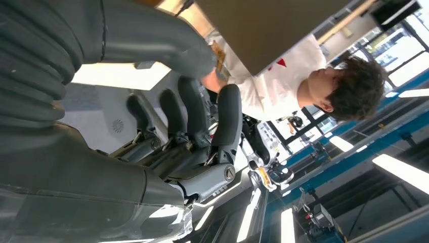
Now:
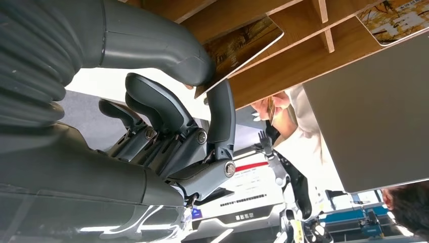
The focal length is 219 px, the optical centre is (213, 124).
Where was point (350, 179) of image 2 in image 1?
[253, 66]
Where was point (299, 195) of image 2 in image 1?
[256, 146]
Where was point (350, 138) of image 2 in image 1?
[246, 39]
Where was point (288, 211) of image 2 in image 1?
[250, 162]
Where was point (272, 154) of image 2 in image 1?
hidden
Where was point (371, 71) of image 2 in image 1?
out of view
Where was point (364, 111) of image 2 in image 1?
[250, 16]
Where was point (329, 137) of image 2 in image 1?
[232, 44]
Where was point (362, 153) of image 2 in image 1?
[255, 45]
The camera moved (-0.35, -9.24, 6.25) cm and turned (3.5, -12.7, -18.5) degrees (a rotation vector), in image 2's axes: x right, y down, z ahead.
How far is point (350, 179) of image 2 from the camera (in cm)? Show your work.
Match in image 1: (253, 66)
Lens distortion: small
Without the rotation = (253, 66) rotated by (-3.5, 12.7, 18.5) degrees = (320, 101)
Parallax in y = 101 - 179 = -78 px
Pixels from centre = 101 - 124 = -23 px
Depth = (focal length * move down - pixels from centre * move ahead) / parallax = (219 * (-9.24) - (-23) * 6.25) / (-78) = (-2023.56 - (-143.75)) / (-78) = -1879.81 / (-78) = 24.1 cm
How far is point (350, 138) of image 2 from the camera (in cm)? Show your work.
Match in image 1: (246, 39)
Lens distortion: small
Without the rotation = (246, 39) rotated by (-3.5, 12.7, 18.5) degrees = (321, 72)
Parallax in y = 72 - 138 = -66 px
Pixels from centre = 72 - 124 = -52 px
Depth = (focal length * move down - pixels from centre * move ahead) / parallax = (219 * (-9.24) - (-52) * 6.25) / (-66) = (-2023.56 - (-325)) / (-66) = -1698.56 / (-66) = 25.7 cm
